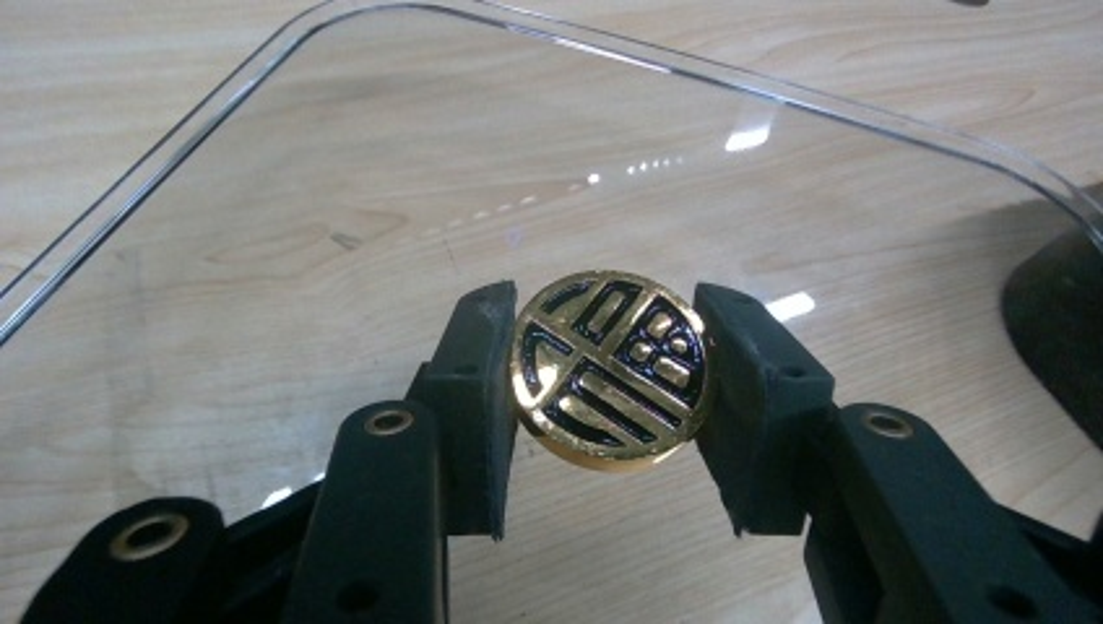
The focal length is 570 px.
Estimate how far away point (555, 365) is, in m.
0.090
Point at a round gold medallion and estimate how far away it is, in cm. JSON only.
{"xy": [607, 357], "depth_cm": 9.1}
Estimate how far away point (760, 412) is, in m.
0.076
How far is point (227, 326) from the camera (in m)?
0.163
